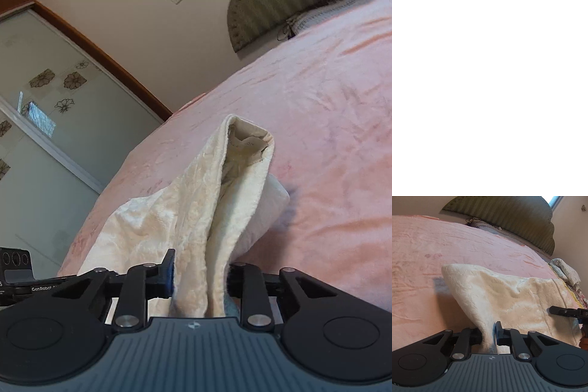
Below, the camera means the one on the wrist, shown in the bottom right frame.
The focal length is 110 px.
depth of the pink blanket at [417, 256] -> 0.207 metres
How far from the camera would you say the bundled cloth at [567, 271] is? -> 0.903 metres
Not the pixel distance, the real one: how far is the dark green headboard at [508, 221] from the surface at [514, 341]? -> 1.602 metres
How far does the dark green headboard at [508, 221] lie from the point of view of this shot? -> 1.291 metres
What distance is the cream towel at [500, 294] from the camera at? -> 0.196 metres
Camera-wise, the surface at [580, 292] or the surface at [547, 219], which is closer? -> the surface at [580, 292]
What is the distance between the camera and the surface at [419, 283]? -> 0.167 metres
